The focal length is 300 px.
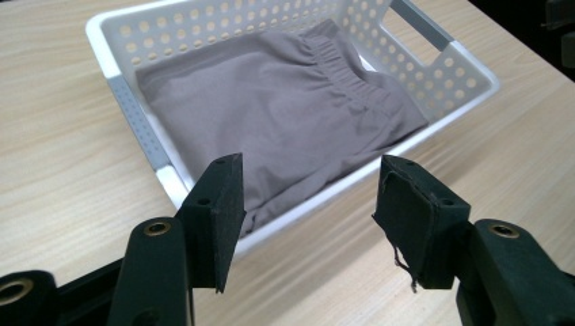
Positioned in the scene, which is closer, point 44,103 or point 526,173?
point 44,103

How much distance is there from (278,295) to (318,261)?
41mm

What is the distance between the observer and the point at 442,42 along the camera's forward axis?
29.2cm

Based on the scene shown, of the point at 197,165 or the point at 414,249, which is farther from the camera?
the point at 197,165

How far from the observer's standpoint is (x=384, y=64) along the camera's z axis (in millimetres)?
354

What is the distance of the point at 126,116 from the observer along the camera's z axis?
18.3 cm

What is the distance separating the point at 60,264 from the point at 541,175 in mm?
471

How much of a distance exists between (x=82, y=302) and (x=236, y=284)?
0.564 ft

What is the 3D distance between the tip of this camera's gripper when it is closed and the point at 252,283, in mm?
144

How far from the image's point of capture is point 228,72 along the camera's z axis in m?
0.289

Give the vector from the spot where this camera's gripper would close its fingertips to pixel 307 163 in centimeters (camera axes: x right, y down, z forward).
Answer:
(0.8, -0.7, 15.2)

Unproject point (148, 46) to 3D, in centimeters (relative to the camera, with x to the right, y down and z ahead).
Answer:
(-12.2, -10.2, 25.7)

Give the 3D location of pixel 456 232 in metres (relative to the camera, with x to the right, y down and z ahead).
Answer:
(0.043, 0.018, 0.074)

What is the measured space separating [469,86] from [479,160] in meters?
0.091

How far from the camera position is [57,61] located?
294 millimetres

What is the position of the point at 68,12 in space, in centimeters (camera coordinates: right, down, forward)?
(-24.6, -16.9, 32.8)

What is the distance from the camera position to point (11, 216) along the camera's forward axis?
0.717 ft

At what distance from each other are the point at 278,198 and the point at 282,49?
0.545 ft

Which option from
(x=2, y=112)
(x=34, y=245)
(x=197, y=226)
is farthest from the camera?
(x=2, y=112)

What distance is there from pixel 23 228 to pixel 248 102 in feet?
0.657

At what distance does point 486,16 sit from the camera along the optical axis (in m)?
0.484

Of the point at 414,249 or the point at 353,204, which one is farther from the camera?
the point at 353,204

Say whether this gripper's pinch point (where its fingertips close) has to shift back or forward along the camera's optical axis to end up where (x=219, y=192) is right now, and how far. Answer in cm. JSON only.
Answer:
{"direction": "back", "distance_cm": 3.3}

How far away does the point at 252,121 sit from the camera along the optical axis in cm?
27.1

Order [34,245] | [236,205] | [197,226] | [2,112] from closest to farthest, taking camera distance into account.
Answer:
[197,226], [236,205], [34,245], [2,112]

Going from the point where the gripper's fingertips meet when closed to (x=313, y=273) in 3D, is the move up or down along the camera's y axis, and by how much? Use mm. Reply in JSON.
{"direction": "down", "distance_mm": 81}

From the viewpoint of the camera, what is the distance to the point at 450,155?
32.3 centimetres
